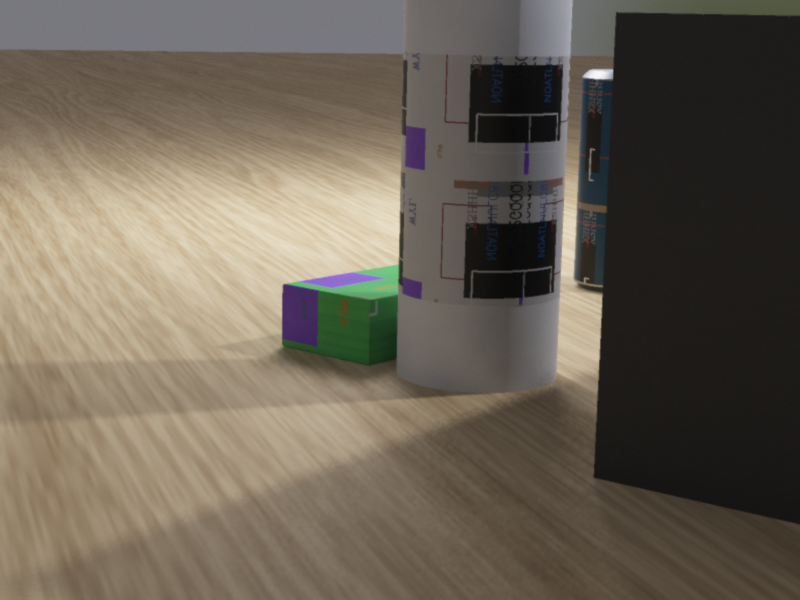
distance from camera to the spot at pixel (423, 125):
0.674 meters.
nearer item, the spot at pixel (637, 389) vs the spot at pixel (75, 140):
The spot at pixel (637, 389).
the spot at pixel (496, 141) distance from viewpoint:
0.663 meters.
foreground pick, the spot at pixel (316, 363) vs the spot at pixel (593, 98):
The spot at pixel (316, 363).
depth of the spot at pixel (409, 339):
0.698 meters.
